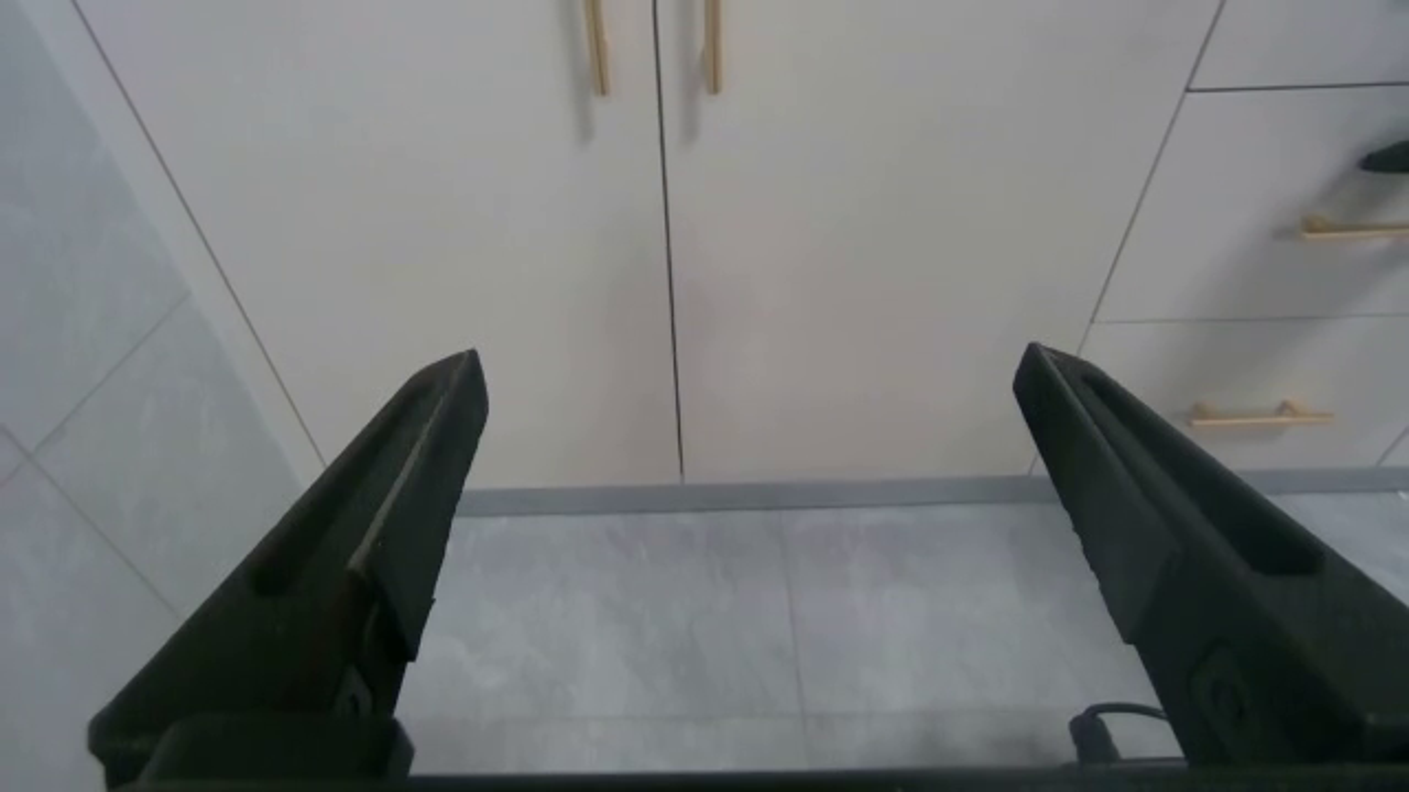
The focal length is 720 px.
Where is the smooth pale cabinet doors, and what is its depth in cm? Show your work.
Location: (883, 221)
Opposite edges: (672, 240), (1119, 240)
Apparent size = 1119 - 672 = 447 px
True size ≈ 40.3 cm
Depth = focal length × true size / apparent size = 720 × 40.3 / 447 = 64.9 cm
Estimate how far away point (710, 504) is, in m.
0.936
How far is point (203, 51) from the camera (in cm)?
49.2
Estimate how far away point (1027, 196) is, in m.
0.608
